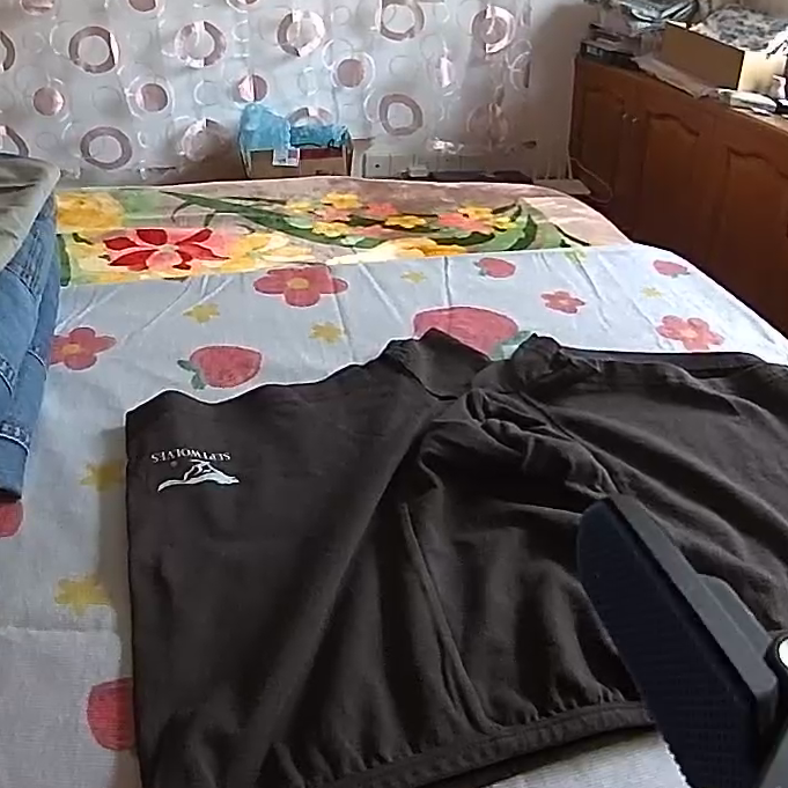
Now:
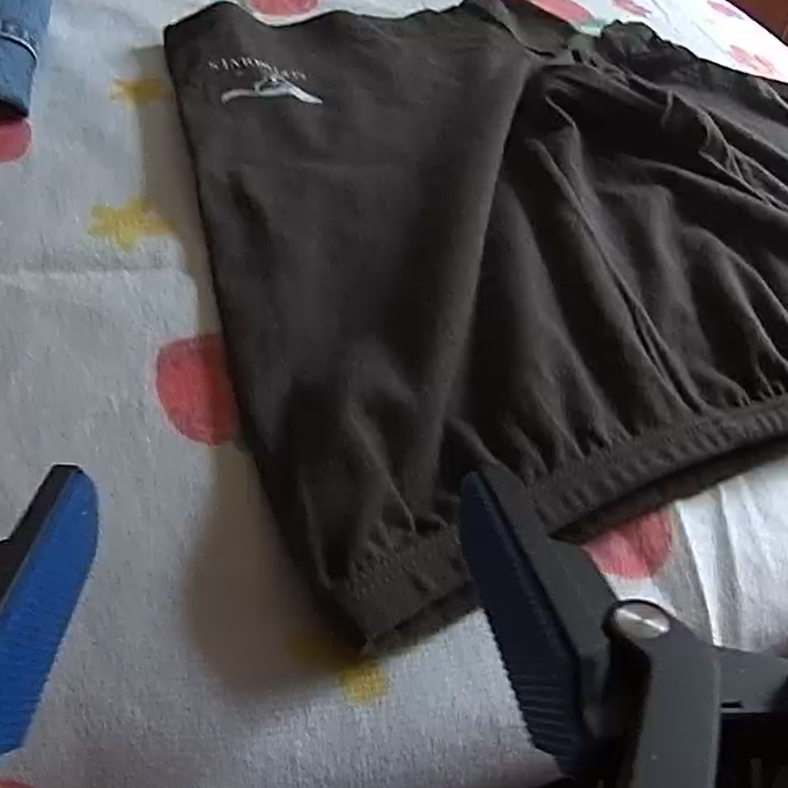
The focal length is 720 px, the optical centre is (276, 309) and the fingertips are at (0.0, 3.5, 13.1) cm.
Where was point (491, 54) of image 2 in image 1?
[393, 410]
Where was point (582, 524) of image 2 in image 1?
out of view
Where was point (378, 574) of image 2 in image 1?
out of view
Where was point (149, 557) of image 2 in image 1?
out of view
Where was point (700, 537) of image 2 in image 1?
out of view
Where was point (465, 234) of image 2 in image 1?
[310, 605]
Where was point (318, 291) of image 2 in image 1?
[201, 649]
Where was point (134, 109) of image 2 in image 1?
[97, 492]
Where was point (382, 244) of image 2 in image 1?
[256, 610]
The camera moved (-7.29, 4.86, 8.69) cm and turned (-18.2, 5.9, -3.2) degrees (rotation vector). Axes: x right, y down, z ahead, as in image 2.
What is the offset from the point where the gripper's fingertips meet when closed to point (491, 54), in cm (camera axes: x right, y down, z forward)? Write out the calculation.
Match in image 1: (393, 410)
Lens distortion: too large to triangulate
Estimated depth: about 29.2 cm
Right of the camera: about 9.4 cm
Down from the camera: about -11.2 cm
Offset = (right, down, depth) - fingertips = (9.4, -11.2, 29.2) - (0.0, 3.5, 13.1) = (9.4, -14.7, 16.1) cm
Between the fingers? no
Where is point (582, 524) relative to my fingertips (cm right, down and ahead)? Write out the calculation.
Match in image 1: out of view, so can't triangulate
Estimated depth: about 14.8 cm
Right of the camera: about 7.0 cm
Down from the camera: about 4.9 cm
Offset = (right, down, depth) - fingertips = (7.0, 4.9, 14.8) - (0.0, 3.5, 13.1) = (7.0, 1.4, 1.7) cm
Between the fingers? no
